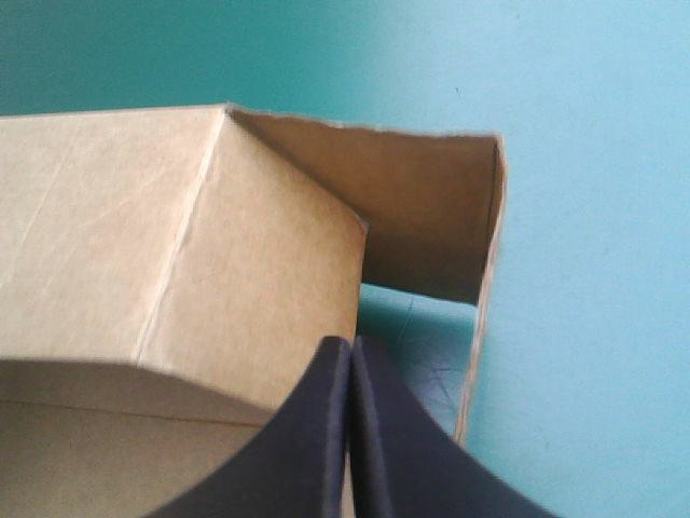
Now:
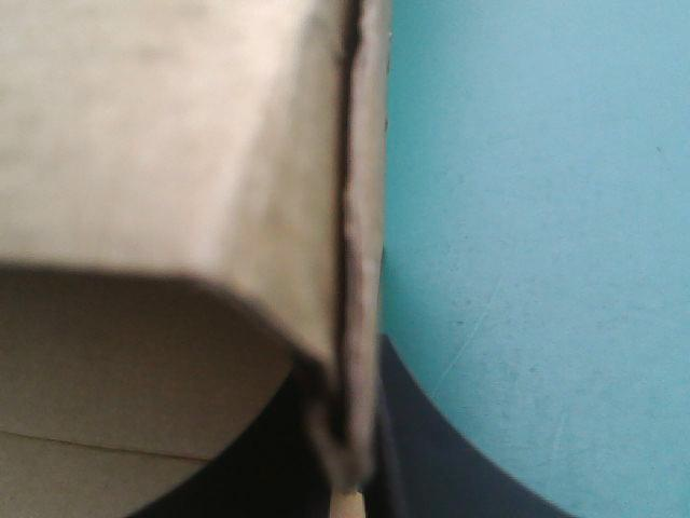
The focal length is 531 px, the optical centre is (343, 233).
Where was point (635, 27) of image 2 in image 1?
[455, 33]
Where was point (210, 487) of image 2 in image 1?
on the gripper
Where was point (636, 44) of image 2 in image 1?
[455, 44]
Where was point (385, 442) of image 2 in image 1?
on the gripper
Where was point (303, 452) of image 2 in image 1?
on the gripper
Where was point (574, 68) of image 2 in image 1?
[422, 60]
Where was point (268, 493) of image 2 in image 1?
on the gripper
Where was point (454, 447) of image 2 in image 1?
on the gripper
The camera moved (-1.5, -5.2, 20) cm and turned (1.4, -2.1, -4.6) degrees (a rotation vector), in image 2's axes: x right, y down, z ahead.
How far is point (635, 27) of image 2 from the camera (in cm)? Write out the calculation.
In image 1: (455, 33)
Lens distortion: small
With the camera's turn undone = (455, 33) rotated by (-1.4, 2.1, 4.6) degrees = (490, 56)
Shift in x = 490 − 635 = -145 px
Pixels from centre = 490 − 343 = 147 px
Depth = (focal length × move right − pixels from centre × move ahead) ÷ shift = (531 × (-1.5) − 147 × 20) ÷ (-145) = (-796.5 − 2940) ÷ (-145) = -3736.5 ÷ (-145) = 25.8 cm
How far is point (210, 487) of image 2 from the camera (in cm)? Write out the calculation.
In image 1: it moves with the camera, so can't triangulate
Depth ≈ 6.5 cm
